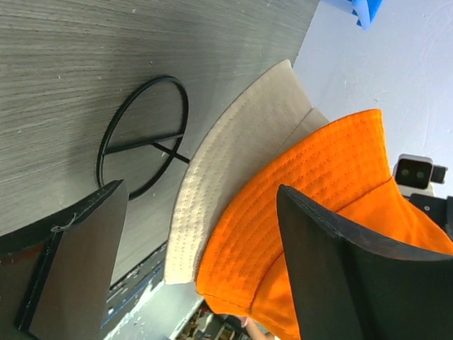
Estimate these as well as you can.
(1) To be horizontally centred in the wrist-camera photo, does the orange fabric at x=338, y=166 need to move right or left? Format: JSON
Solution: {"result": "left"}
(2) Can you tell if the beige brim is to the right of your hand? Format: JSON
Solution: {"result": true}
